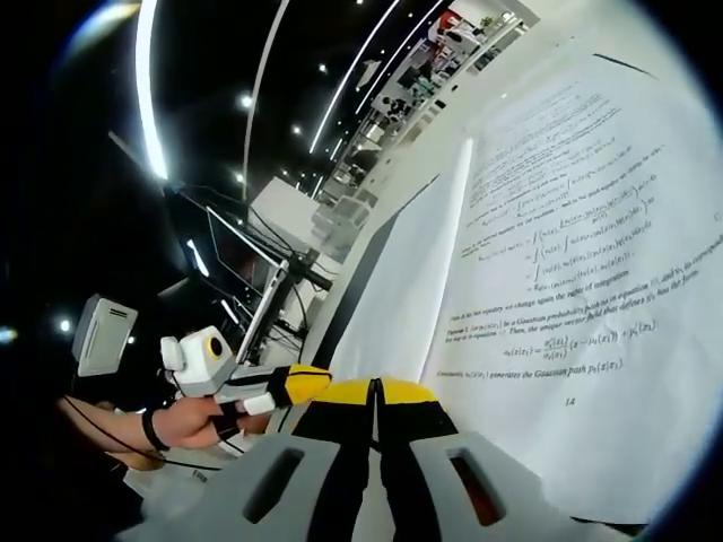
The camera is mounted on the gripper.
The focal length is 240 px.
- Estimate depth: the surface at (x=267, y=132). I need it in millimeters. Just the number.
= 3480
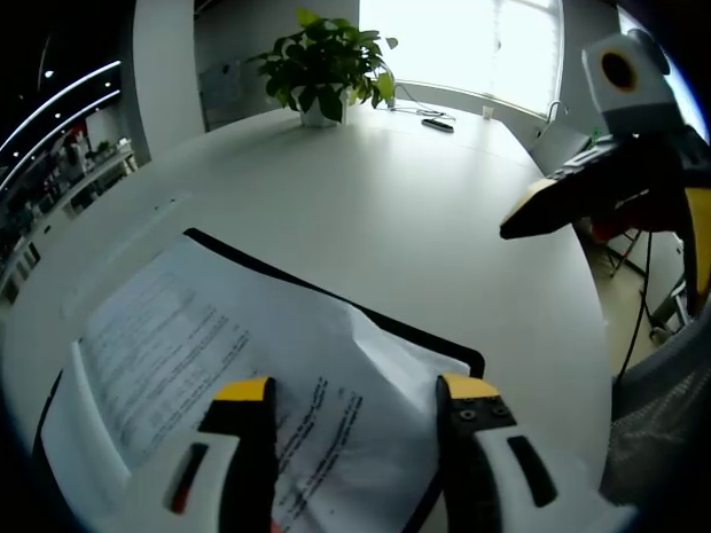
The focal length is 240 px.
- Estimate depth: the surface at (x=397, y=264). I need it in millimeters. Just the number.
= 199
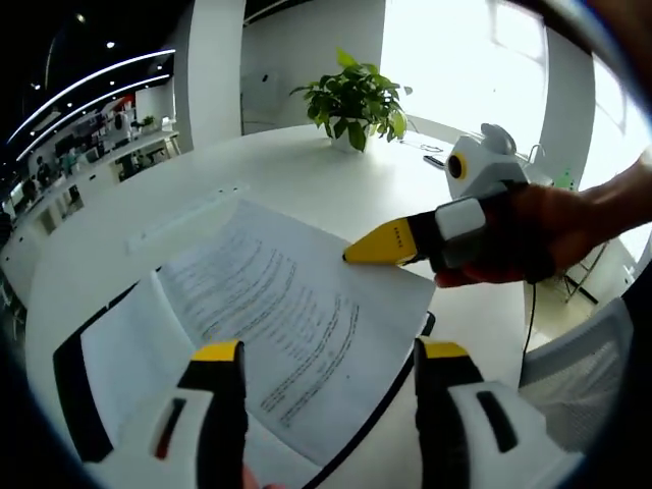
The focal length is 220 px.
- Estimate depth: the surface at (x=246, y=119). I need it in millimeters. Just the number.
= 2910
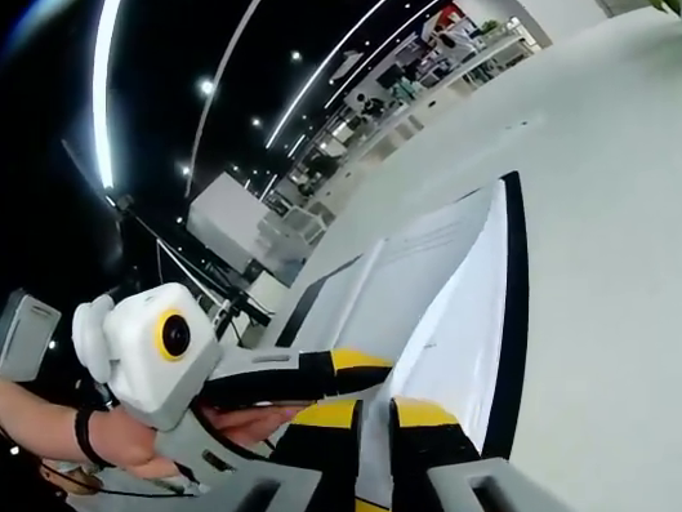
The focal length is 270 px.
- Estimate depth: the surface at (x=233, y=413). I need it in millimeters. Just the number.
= 163
